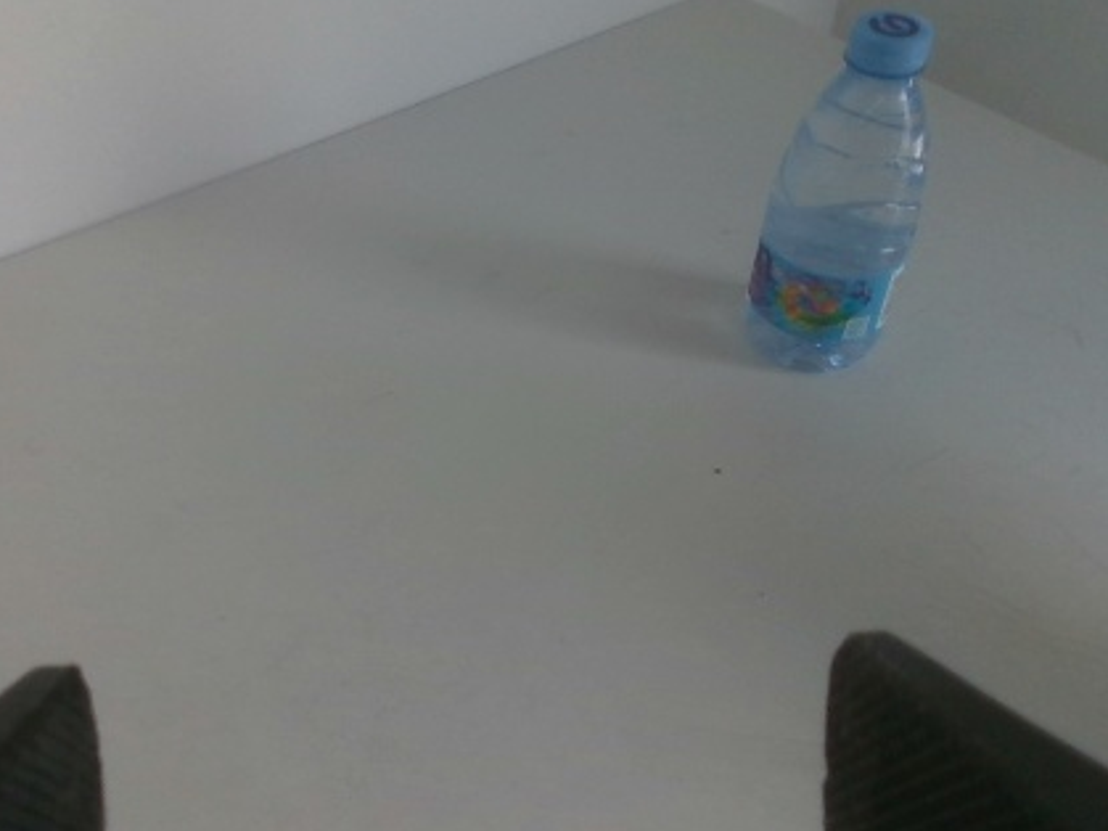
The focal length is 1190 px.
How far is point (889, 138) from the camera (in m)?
0.497
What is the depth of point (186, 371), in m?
0.582
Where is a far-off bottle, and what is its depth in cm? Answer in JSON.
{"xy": [834, 205], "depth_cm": 51.3}
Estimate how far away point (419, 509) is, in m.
0.517
